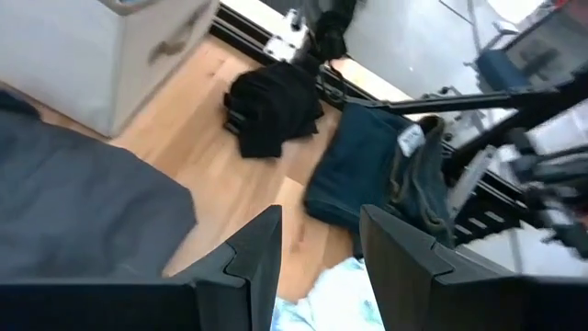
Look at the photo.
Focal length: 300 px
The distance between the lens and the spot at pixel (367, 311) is 0.326 metres.
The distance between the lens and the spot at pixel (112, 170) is 0.307 metres.
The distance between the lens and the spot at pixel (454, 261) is 0.065 metres.
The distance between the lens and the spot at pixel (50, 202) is 0.265 metres.
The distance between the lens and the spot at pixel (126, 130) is 0.385 metres.
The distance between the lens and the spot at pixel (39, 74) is 0.297 metres.
